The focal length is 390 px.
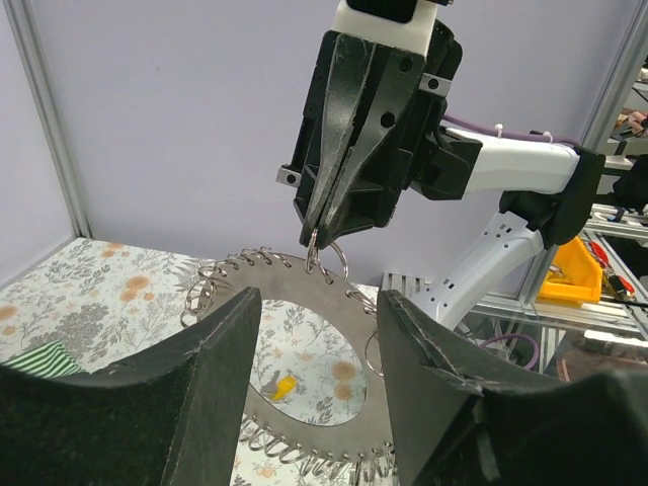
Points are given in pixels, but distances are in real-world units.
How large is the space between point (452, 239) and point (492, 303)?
155 millimetres

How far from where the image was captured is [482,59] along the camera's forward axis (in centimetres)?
63.7

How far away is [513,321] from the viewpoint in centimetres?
80.0

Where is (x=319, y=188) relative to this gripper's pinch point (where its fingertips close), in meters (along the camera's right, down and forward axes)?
(0.000, -0.046, 0.035)

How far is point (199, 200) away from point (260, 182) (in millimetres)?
152

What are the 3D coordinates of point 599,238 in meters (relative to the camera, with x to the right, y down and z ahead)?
(0.750, -0.027, 1.067)

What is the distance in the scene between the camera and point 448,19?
2.020 feet

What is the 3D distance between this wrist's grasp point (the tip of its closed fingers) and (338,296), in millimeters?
37

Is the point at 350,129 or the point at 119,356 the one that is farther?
the point at 119,356

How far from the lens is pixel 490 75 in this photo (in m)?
0.647

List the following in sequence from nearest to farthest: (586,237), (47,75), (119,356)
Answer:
1. (119,356)
2. (47,75)
3. (586,237)

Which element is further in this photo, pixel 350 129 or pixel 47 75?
pixel 47 75

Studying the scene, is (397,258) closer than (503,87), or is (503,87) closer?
(503,87)

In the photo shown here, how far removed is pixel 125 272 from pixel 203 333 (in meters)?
0.815

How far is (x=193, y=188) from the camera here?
852mm

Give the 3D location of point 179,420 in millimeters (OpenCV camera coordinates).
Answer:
(-25, 29, 66)

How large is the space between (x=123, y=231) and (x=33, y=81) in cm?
34.8

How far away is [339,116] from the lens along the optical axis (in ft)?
0.670

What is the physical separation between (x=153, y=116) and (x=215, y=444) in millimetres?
827

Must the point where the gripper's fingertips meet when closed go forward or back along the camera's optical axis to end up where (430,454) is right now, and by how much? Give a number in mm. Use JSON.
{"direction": "back", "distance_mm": 74}

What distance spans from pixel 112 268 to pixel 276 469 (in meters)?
0.557

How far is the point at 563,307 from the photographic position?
81.2 cm

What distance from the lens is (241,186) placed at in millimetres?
831

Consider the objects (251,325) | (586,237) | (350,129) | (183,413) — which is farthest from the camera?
(586,237)

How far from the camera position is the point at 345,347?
679 mm

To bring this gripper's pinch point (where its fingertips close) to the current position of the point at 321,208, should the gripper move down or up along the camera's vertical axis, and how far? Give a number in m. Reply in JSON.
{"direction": "up", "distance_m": 0.037}

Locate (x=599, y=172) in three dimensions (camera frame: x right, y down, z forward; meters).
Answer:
(0.327, -0.091, 0.465)
